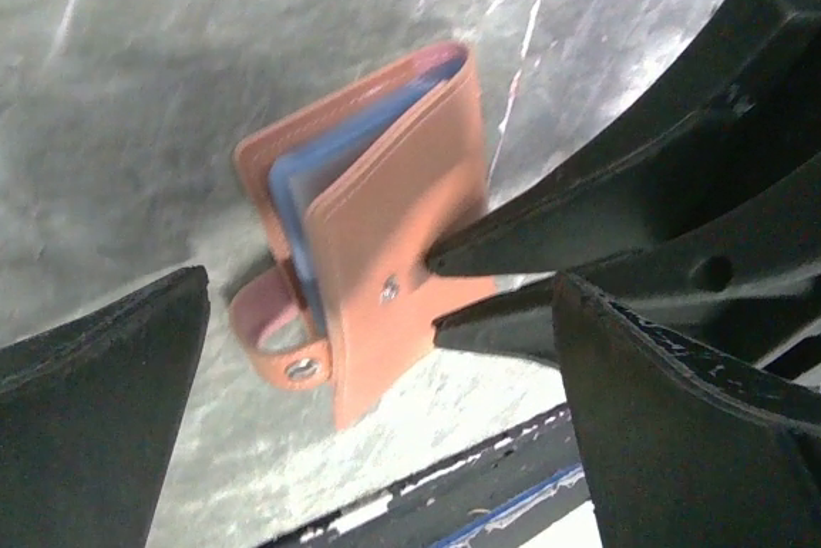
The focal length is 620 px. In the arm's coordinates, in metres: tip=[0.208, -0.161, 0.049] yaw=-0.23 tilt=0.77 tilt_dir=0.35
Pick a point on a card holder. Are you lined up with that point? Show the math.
Card holder: pixel (406, 195)
Spot straight below the gripper: (351, 262)
Gap right in the picture ≈ 0.021 m
Gap up in the picture ≈ 0.011 m
Picture right, in the arm's axes = (cos(yaw), sin(yaw)) = (cos(-0.23), sin(-0.23)) = (0.974, -0.228)
Picture up, in the arm's axes = (-sin(yaw), cos(yaw)) = (0.228, 0.974)
Move = gap right × picture right + gap up × picture up = 0.021 × (0.974, -0.228) + 0.011 × (0.228, 0.974) = (0.023, 0.006) m
New position = tip + move = (0.208, -0.161) + (0.023, 0.006) = (0.231, -0.155) m
Length of the move = √(0.023² + 0.006²) = 0.024 m
Lined up (within 0.02 m)? 0.024 ≥ 0.02, so no
